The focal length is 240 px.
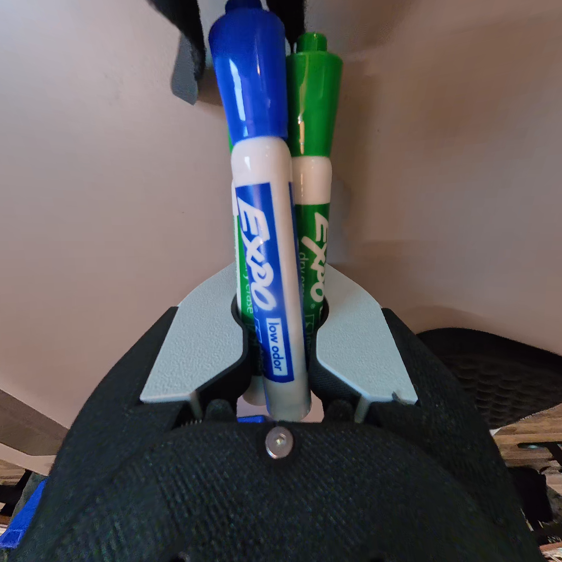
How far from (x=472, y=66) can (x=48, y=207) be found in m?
0.208

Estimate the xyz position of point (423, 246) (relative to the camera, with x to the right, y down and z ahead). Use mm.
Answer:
(85, -20, 141)

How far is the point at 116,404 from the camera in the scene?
60 millimetres

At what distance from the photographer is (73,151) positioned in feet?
0.365

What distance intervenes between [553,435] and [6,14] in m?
3.731

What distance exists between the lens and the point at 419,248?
5.59 inches

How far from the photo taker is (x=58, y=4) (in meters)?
0.083

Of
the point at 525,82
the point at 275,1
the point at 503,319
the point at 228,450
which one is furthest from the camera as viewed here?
the point at 503,319

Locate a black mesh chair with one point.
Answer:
[501,365]

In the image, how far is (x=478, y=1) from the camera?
81 millimetres

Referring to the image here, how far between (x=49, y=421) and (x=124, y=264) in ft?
1.002

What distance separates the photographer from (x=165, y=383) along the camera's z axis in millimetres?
65

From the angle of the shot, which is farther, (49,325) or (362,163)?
(49,325)

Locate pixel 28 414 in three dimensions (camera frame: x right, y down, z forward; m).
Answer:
(-0.307, 0.163, 0.286)

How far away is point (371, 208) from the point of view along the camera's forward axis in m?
0.127

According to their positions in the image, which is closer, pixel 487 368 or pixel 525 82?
pixel 525 82

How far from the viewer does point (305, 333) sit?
8.4cm

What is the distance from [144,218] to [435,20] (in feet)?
0.495
